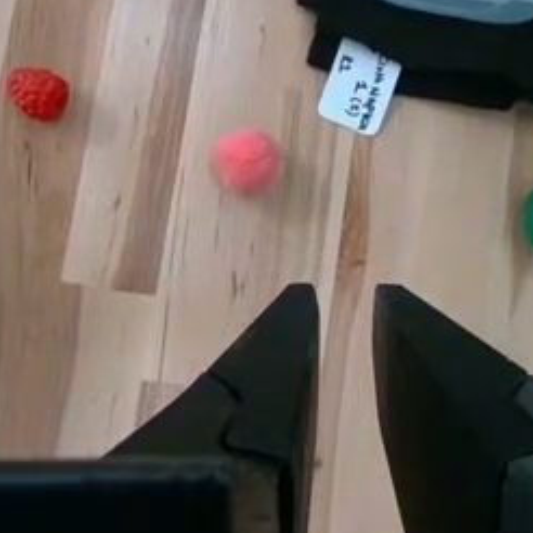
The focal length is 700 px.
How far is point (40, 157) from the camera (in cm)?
32.8
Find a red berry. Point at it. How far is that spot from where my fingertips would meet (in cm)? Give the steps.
Where the fingertips would meet: at (358, 322), depth ~ 11.0 cm
Red berry: at (40, 89), depth ~ 31.2 cm
Ahead = object depth - fingertip depth = 31.2 - 11.0 = 20.2 cm
Right of the fingertips ~ -12.3 cm
Down from the fingertips ~ -6.8 cm
Straight-line distance = sqrt(ahead**2 + right**2 + down**2) = sqrt(20.2**2 + (-12.3)**2 + (-6.8)**2) = 24.6 cm
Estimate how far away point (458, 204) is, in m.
0.387
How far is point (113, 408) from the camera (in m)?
0.327
